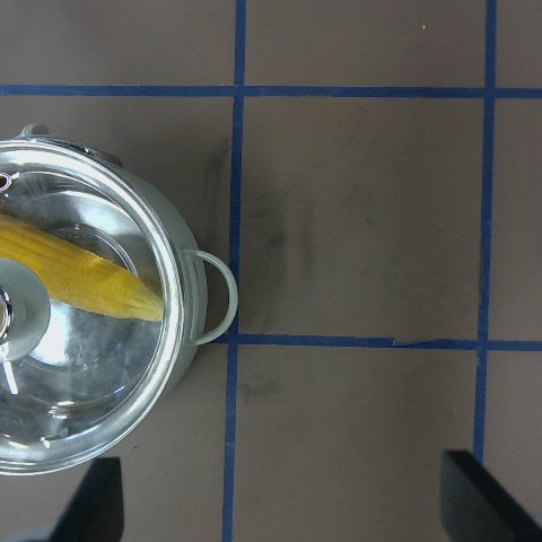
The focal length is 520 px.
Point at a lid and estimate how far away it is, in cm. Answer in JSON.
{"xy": [28, 307], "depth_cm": 33.3}
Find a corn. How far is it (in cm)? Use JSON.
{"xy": [81, 279], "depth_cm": 41.4}
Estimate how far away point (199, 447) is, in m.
0.506
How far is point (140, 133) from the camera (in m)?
0.502
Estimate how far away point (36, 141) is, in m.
0.371
